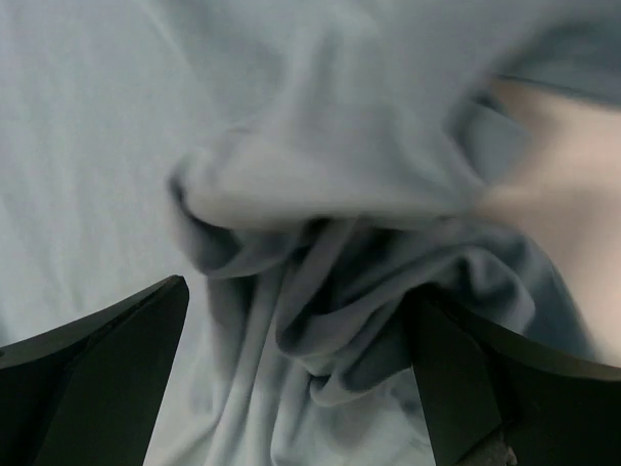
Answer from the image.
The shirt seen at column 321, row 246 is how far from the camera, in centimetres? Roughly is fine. About 14 centimeters
